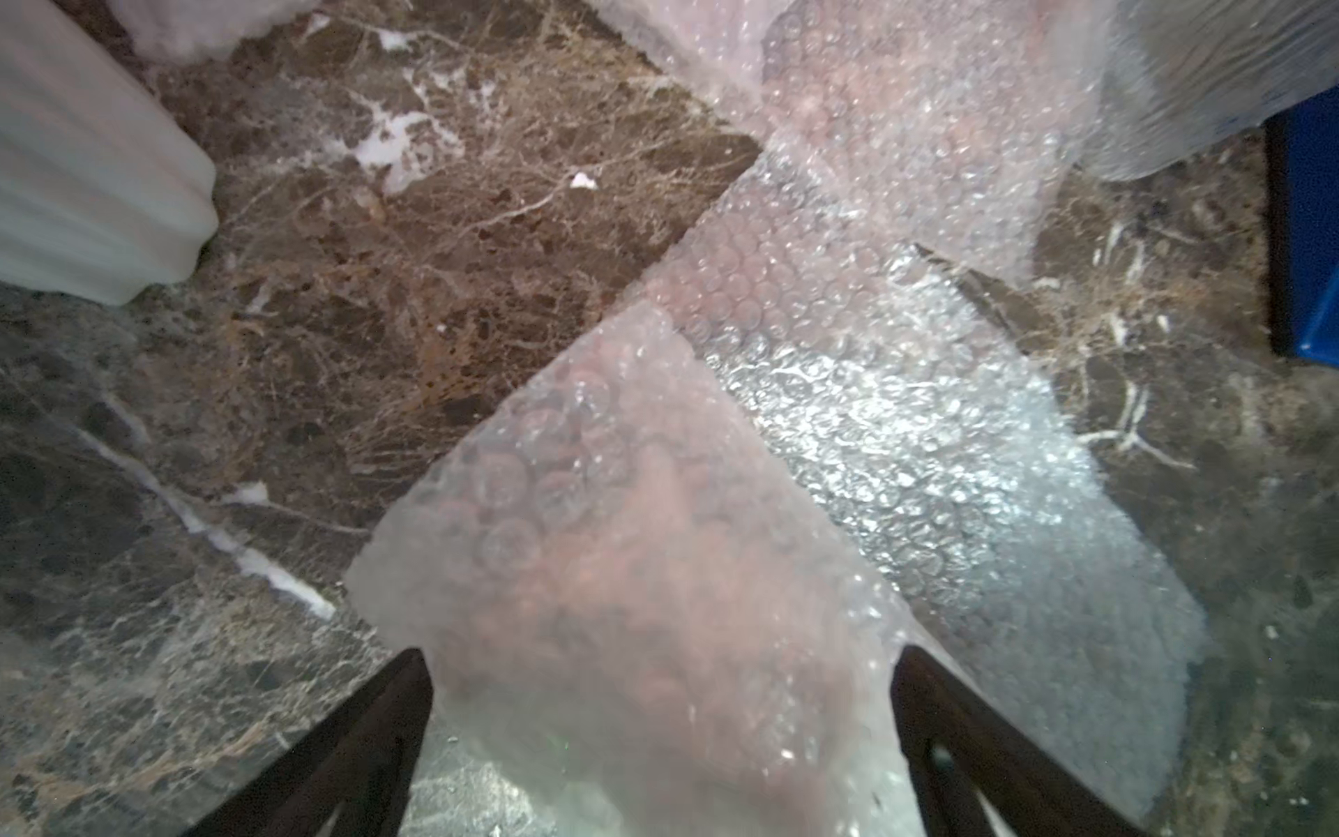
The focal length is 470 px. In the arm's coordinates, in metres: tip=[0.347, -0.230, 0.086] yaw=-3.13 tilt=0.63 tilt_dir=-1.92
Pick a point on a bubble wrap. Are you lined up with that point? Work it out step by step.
Bubble wrap: pixel (932, 102)
Spot straight below the gripper: (608, 585)
Gap right in the image ≈ 0.137 m
Gap up in the image ≈ 0.184 m
Image right, in the arm's axes = (cos(yaw), sin(yaw)) = (cos(-3.13), sin(-3.13)) = (-1.000, -0.012)
Image up, in the arm's axes = (-sin(yaw), cos(yaw)) = (0.012, -1.000)
Move = gap right × image right + gap up × image up = 0.137 × (-1.000, -0.012) + 0.184 × (0.012, -1.000) = (-0.135, -0.186) m
Goal = tip + move = (0.347, -0.230) + (-0.135, -0.186) = (0.212, -0.416) m
Length of the move = √((-0.135)² + (-0.186)²) = 0.230 m
Lined up (within 0.02 m)? 0.230 ≥ 0.02, so no
